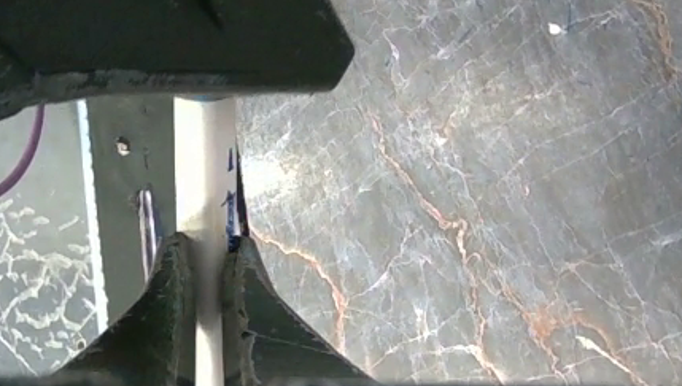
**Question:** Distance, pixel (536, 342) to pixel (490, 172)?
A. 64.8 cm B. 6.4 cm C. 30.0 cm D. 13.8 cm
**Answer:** B

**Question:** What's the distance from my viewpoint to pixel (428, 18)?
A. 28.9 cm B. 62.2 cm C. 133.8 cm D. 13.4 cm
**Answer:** A

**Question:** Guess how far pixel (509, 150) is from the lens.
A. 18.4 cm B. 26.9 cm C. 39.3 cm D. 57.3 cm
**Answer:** B

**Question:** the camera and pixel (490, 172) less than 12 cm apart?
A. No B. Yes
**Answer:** A

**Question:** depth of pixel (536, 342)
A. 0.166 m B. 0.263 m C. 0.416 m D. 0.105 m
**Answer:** B

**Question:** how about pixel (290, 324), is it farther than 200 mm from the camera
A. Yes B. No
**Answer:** B

